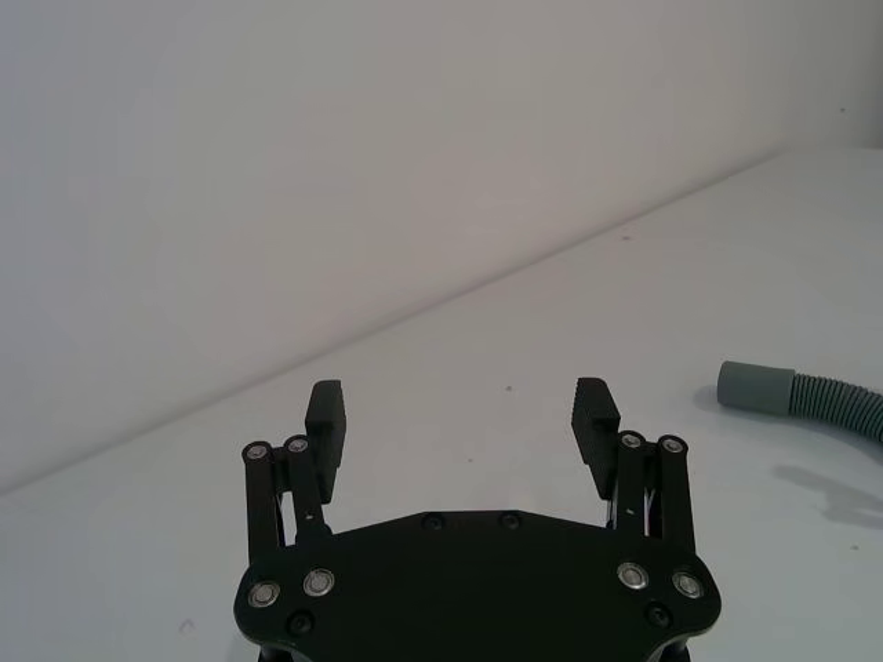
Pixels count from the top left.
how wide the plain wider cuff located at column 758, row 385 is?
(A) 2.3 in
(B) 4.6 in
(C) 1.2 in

C

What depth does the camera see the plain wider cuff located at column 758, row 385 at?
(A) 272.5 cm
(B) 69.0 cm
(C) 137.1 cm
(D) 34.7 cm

D

